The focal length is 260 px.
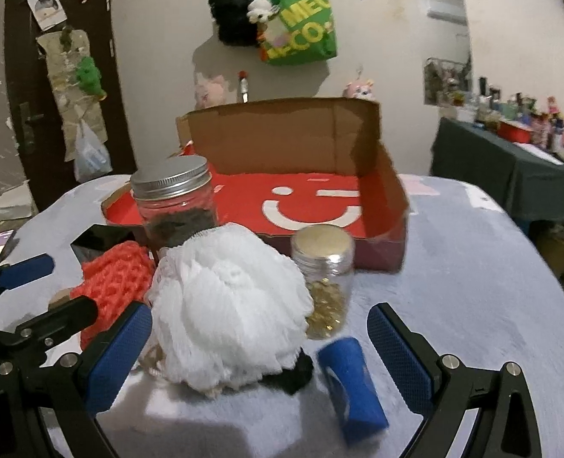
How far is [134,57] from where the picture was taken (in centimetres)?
116.6

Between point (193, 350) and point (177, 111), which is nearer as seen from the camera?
point (193, 350)

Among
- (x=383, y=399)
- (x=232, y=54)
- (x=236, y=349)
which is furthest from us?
(x=232, y=54)

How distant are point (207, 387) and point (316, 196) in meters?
0.322

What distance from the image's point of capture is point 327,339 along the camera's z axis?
0.600ft

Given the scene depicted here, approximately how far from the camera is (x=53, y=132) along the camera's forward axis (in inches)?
33.88

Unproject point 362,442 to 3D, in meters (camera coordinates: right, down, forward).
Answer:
(0.051, 0.124, 0.110)

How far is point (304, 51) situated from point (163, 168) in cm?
103.9

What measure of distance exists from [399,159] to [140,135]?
1.556m

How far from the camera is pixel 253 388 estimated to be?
15.0 centimetres

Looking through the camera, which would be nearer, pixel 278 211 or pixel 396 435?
pixel 396 435

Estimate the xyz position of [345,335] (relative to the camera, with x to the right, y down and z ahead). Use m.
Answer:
(0.050, 0.080, 0.184)

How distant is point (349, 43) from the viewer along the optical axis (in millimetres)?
987

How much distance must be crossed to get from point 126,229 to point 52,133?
4.109 ft

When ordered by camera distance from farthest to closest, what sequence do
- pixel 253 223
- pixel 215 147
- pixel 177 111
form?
pixel 177 111, pixel 215 147, pixel 253 223

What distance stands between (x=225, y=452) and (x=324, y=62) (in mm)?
1354

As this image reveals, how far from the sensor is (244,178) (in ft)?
1.566

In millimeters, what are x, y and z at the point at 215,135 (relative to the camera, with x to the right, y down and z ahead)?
(-126, -179, 471)

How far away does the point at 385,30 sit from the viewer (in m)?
0.908

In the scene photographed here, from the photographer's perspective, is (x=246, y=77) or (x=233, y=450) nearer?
(x=233, y=450)

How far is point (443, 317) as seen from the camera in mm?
183

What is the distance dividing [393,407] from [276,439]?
0.075 metres

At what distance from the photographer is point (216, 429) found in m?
0.124
